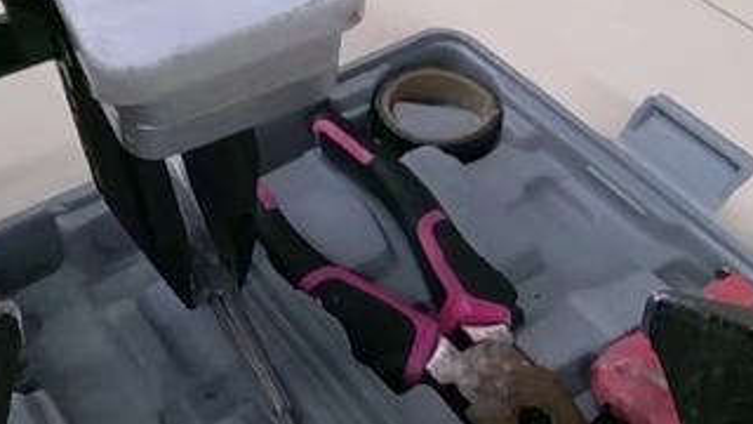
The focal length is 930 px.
Prompt: Can the hand, opened 0.03 metres, get around the tape roll?
Response: Nope

Prompt: Tell me how far into the scene the tape roll sits, measured from the camera.
Response: 0.320 metres

